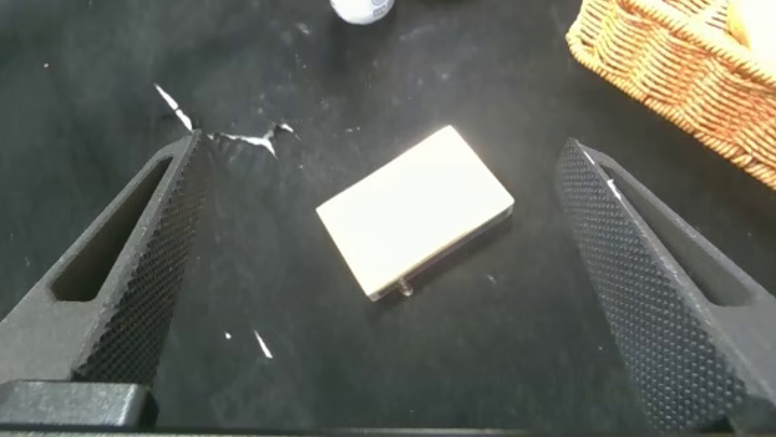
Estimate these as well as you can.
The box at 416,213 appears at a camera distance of 27.3 centimeters.
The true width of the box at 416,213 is 6.4 centimeters.
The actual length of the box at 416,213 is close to 9.7 centimeters.
